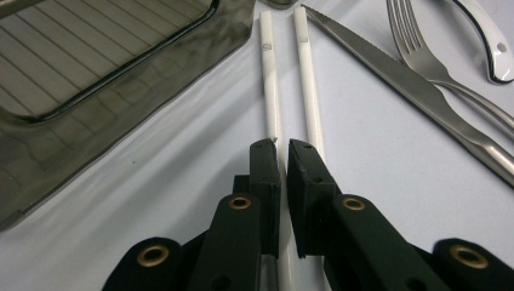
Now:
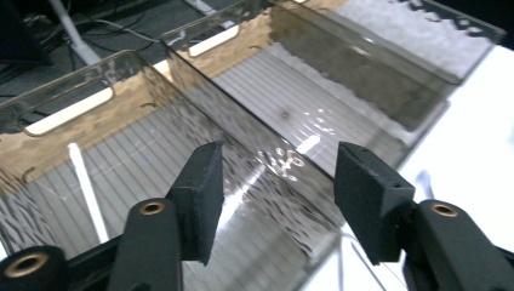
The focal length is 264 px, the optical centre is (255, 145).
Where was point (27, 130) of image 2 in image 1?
out of view
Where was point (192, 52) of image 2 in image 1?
out of view
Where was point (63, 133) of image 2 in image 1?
out of view
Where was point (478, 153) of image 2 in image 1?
out of view
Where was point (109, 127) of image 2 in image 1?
out of view
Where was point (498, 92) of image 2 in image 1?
out of view
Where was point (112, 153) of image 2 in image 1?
out of view
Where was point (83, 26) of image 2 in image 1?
out of view
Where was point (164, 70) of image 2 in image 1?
out of view
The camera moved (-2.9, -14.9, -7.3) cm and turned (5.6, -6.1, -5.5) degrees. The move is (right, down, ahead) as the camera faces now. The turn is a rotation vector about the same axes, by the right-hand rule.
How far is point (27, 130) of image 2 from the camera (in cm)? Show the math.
Same point in image 1: out of view, so can't triangulate
Estimated depth ≈ 24.2 cm
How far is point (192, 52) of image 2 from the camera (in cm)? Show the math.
Same point in image 1: out of view, so can't triangulate
Estimated depth ≈ 32.1 cm
